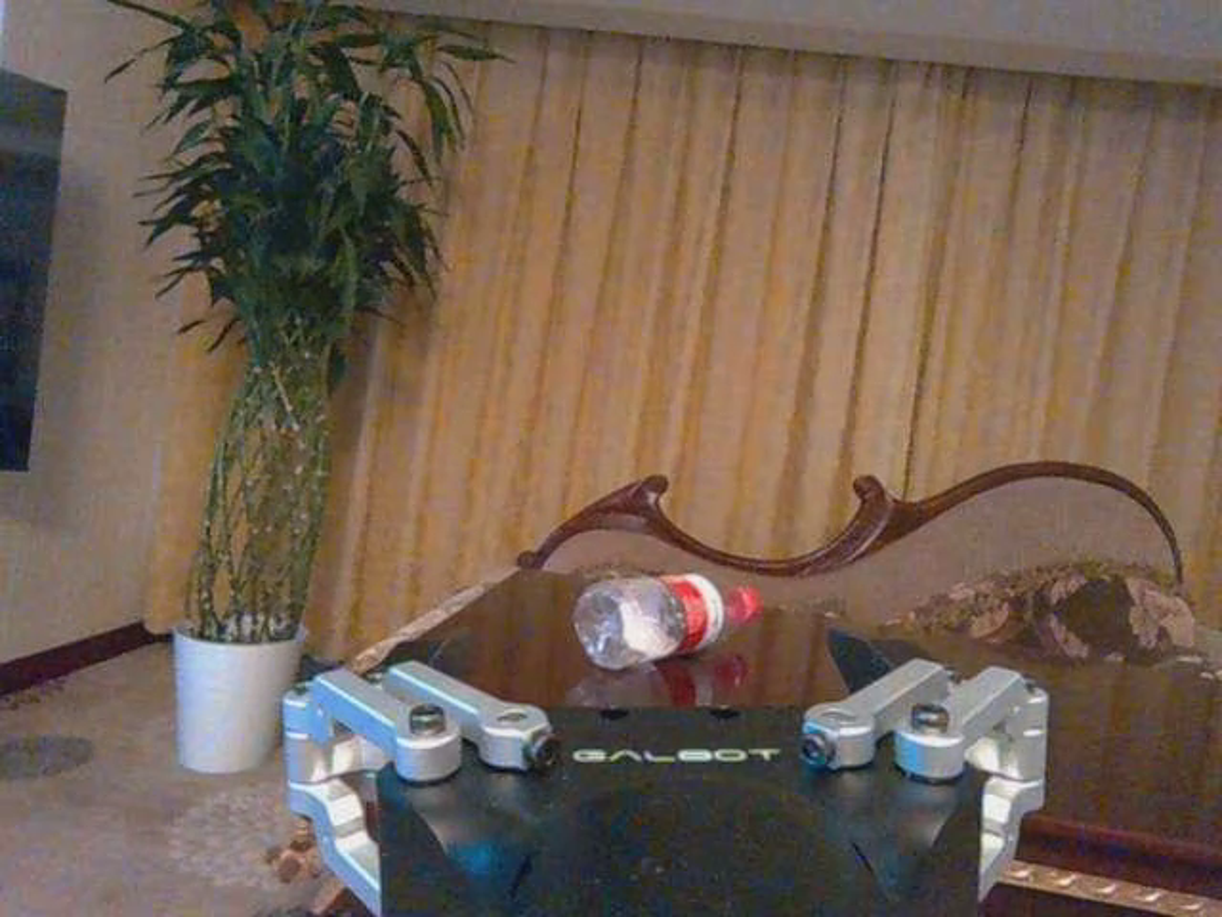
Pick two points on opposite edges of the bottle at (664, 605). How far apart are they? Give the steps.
True size ≈ 6.0 cm
Opposite edges: (658, 578), (675, 654)
Size in pixels = √((675 − 658)² + (654 − 578)²) = 78 px
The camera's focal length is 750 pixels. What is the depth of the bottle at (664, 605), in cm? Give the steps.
Depth = focal length × true size ÷ size in pixels = 750 × 6.0 ÷ 78 = 57.7 cm
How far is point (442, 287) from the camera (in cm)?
257.8
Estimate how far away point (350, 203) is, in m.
1.891
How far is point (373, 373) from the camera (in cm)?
258.7
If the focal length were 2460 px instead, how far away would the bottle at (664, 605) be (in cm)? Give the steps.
Depth = focal length × true size ÷ size in pixels = 2460 × 6.0 ÷ 78 = 189.2 cm
